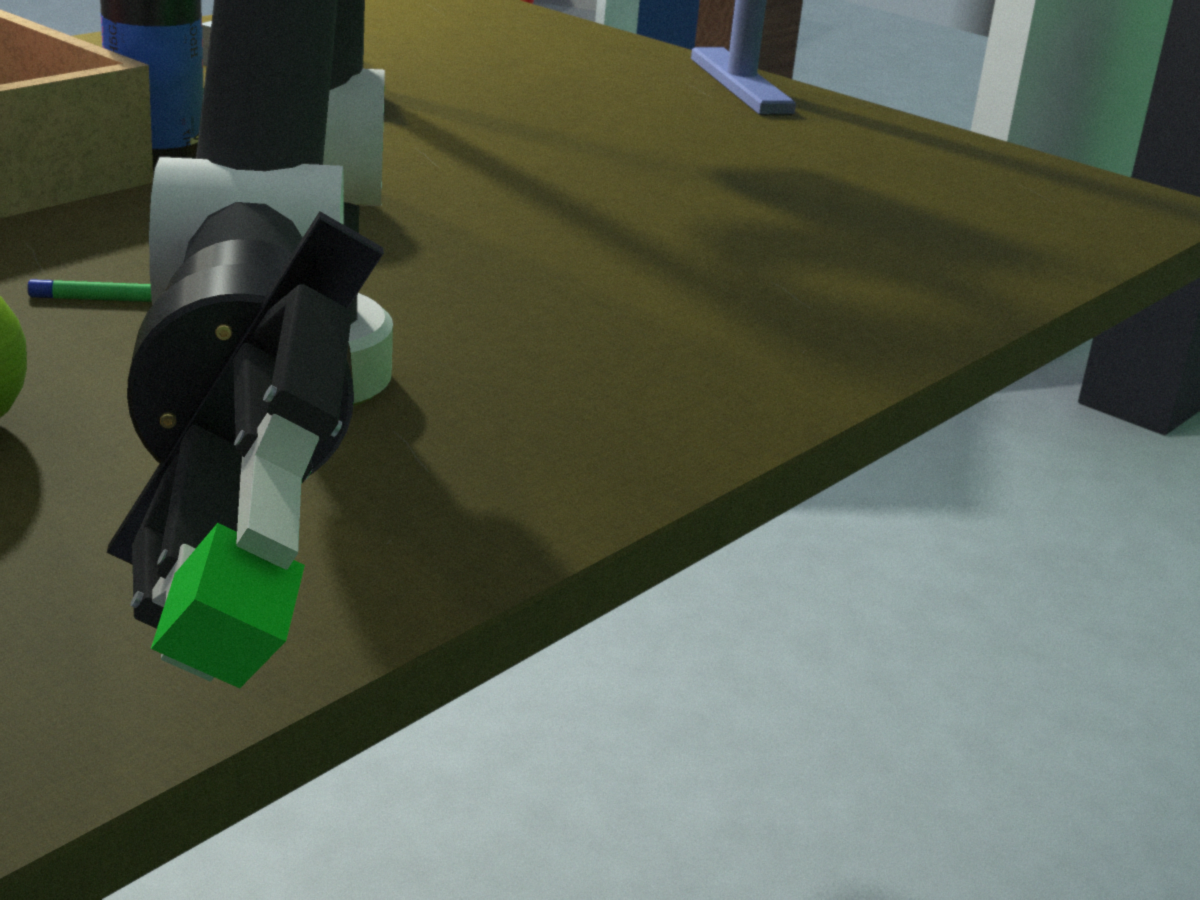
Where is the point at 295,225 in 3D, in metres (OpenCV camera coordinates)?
(-0.110, -0.081, 0.612)

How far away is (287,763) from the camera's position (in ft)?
1.95

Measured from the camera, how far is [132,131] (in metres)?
1.04

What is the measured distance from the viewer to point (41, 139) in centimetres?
99.5

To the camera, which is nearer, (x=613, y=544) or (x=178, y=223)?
(x=178, y=223)

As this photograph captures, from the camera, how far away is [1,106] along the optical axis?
3.174 ft

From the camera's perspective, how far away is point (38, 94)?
0.98m

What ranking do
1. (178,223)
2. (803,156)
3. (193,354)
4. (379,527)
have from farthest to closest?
1. (803,156)
2. (379,527)
3. (178,223)
4. (193,354)

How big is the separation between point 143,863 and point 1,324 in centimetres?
27.9

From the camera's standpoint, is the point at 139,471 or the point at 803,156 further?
the point at 803,156

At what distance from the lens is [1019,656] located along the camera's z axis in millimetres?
2215

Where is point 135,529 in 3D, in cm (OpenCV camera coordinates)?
(-14.4, 2.5, 52.5)

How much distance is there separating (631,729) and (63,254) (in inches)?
46.87

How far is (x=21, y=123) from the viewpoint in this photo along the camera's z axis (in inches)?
38.64

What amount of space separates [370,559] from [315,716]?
0.11 meters

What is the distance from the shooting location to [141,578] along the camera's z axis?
0.47 metres

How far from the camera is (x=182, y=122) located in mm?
1083

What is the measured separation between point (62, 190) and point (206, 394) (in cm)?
56.6

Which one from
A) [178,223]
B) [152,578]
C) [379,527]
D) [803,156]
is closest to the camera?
[152,578]

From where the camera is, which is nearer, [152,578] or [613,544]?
[152,578]

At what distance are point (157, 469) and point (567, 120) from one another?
79.3cm

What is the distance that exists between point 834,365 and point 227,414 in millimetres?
460

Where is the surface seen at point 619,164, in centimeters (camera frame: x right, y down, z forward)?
(1.4, -19.9, 118.1)
